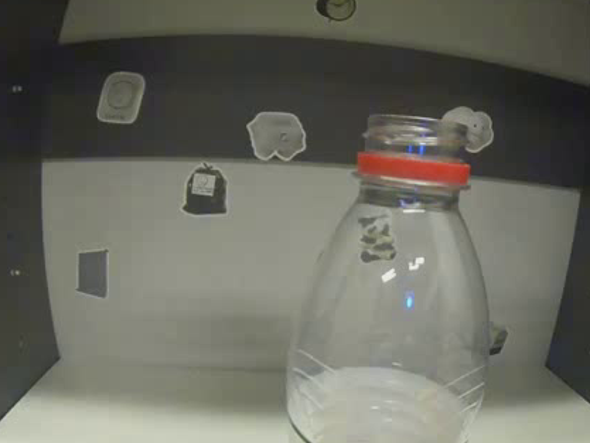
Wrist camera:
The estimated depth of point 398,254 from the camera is 12 cm.
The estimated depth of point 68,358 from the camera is 38 cm.
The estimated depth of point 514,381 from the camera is 37 cm.
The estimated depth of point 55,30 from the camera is 33 cm.
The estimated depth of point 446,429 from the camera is 11 cm.
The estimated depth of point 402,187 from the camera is 12 cm.
